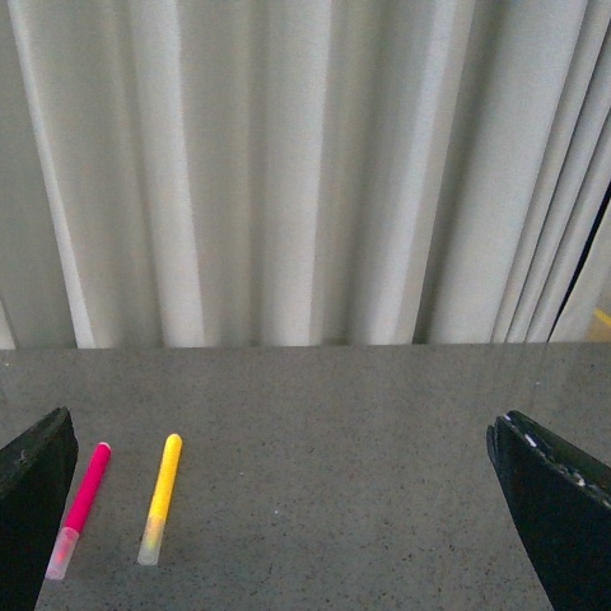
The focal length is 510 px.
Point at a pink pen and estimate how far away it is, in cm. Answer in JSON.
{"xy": [70, 533], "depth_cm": 40.2}
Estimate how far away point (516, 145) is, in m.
0.510
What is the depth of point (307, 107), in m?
0.508
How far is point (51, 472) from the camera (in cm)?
8.8
